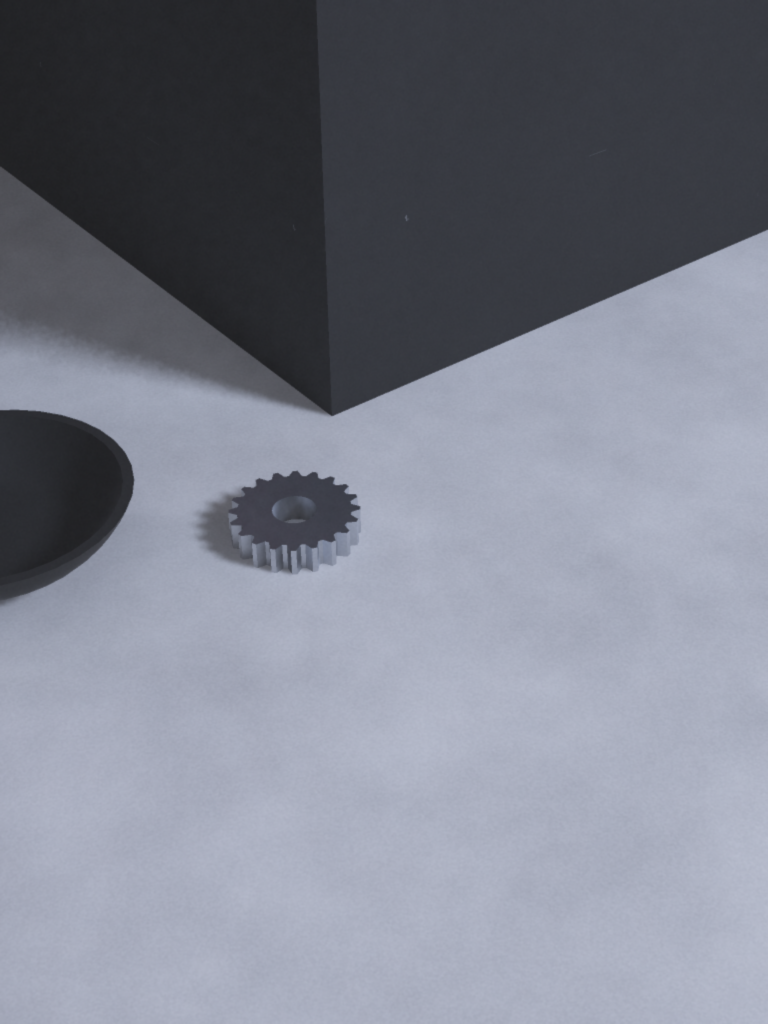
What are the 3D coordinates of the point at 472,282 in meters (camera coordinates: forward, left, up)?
(0.494, -0.027, 0.070)

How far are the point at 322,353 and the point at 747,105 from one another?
6.84 inches

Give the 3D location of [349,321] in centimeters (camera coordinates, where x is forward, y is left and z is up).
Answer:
(47.0, 1.0, 5.5)

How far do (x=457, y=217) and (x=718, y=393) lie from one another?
0.315 ft

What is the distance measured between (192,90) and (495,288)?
0.109 meters

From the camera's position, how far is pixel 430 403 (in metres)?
0.490

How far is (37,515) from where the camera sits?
441 mm

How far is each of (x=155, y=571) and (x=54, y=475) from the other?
0.151 feet

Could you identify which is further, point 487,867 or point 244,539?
point 244,539

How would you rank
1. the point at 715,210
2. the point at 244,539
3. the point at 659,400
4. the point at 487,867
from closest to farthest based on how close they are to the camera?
the point at 487,867 < the point at 244,539 < the point at 659,400 < the point at 715,210

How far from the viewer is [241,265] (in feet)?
1.624

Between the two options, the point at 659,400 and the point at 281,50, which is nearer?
the point at 281,50

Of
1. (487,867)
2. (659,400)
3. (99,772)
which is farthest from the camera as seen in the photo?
(659,400)

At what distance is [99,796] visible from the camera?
36.5 centimetres

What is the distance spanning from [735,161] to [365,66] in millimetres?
170

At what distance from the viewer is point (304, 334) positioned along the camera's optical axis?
18.87 inches

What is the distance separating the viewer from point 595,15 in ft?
1.546

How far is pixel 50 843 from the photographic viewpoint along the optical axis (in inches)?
13.94

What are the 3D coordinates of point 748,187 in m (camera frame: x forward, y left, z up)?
(0.556, -0.125, 0.111)

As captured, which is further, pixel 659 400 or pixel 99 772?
pixel 659 400

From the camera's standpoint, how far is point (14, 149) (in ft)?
1.988

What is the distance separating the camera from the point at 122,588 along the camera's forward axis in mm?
423

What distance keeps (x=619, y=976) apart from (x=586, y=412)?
0.202m
